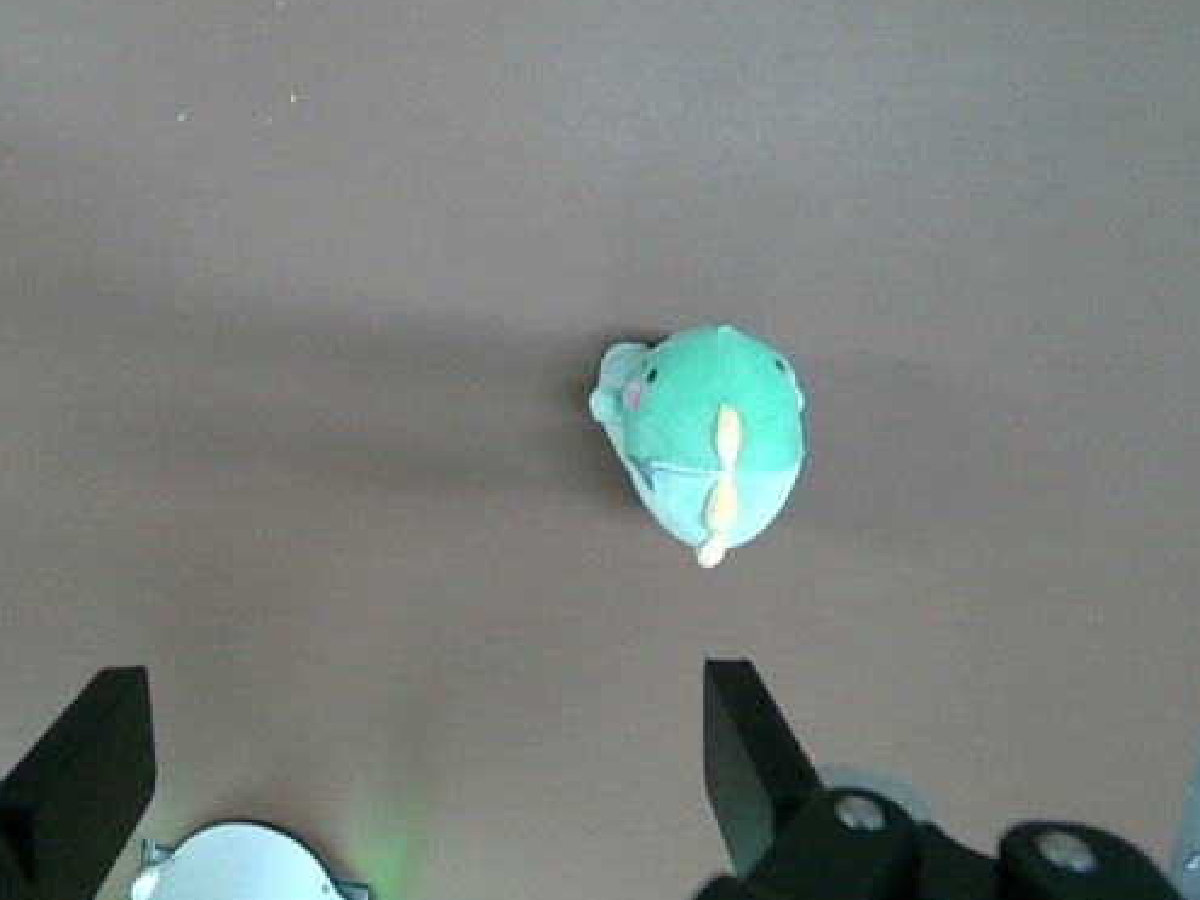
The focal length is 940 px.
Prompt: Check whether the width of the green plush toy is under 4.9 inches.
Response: yep

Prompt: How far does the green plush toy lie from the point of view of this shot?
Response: 18.7 inches

